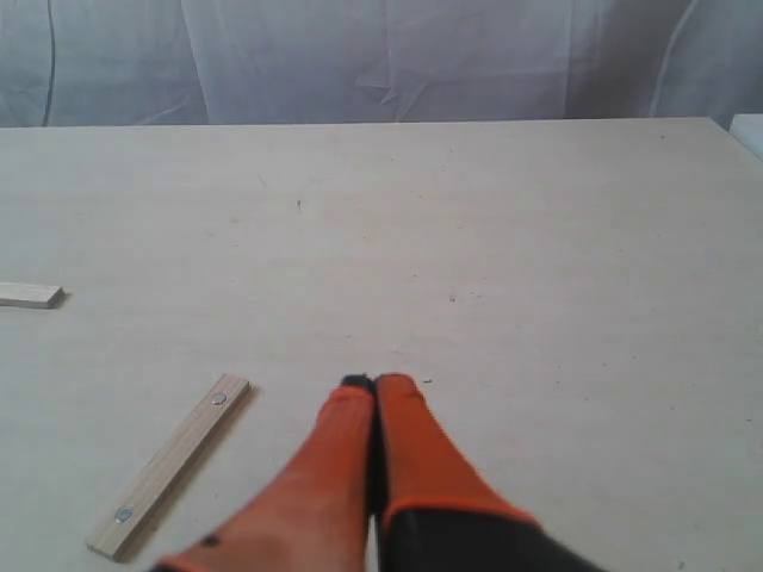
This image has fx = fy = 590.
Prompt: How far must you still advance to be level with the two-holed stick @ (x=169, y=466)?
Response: About 14.7 cm.

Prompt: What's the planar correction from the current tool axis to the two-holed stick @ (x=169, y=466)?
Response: Go 10.5 cm to the left and 13.2 cm down.

